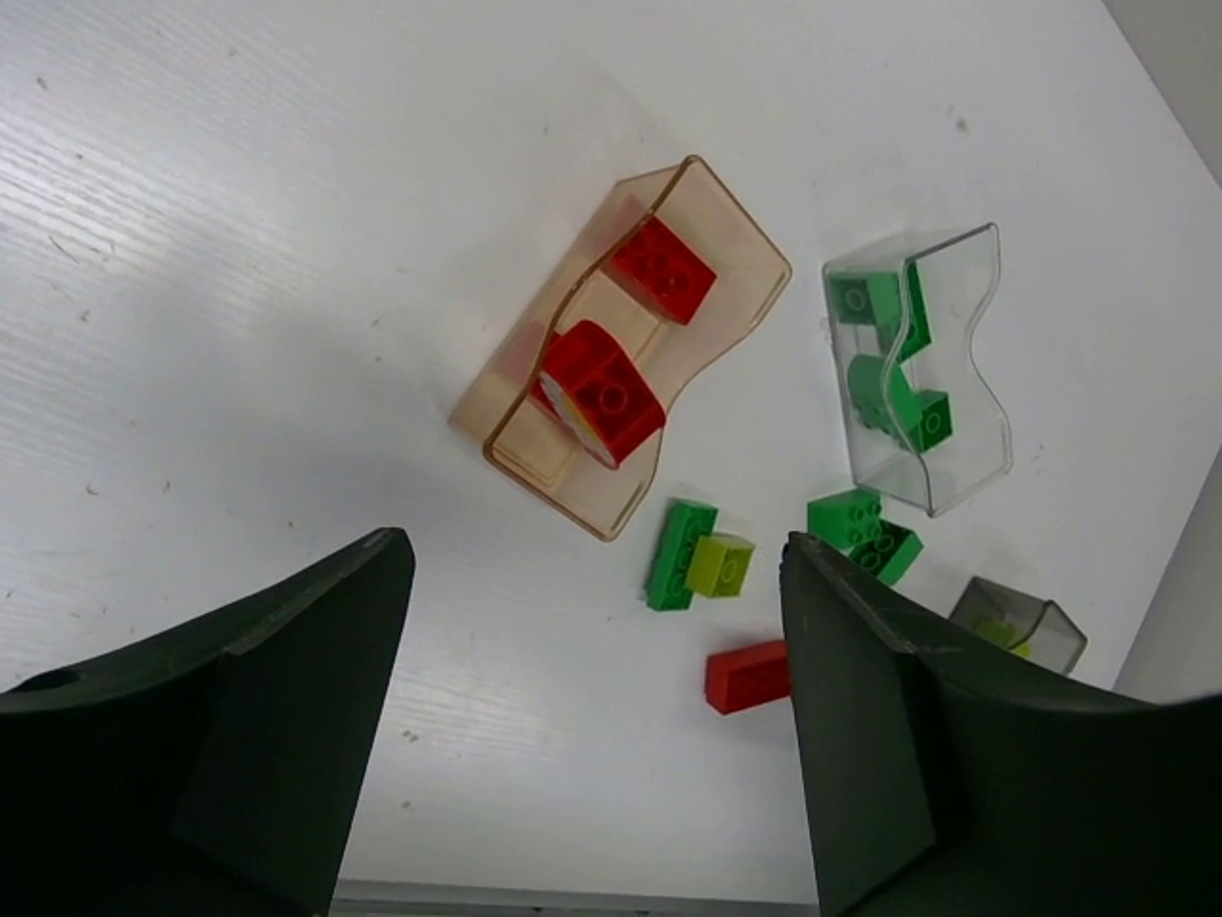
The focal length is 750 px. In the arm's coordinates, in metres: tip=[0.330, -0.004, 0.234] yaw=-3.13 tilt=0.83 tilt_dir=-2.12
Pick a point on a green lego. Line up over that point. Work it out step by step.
Green lego: pixel (690, 520)
Going straight down, the gripper lands at: (352, 413)
Error right in the image ~ 0.178 m
Error up in the image ~ -0.070 m
Image right, in the arm's axes = (cos(yaw), sin(yaw)) = (cos(-3.13), sin(-3.13)) = (-1.000, -0.012)
Image up, in the arm's axes = (-sin(yaw), cos(yaw)) = (0.012, -1.000)
Move = error right * image right + error up * image up = 0.178 * (-1.000, -0.012) + (-0.070) * (0.012, -1.000) = (-0.179, 0.068) m
Target = tip + move = (0.330, -0.004) + (-0.179, 0.068) = (0.151, 0.064) m
Length of the move = sqrt((-0.179)**2 + 0.068**2) = 0.191 m
Lined up already (within 0.02 m)? 0.191 >= 0.02, so no
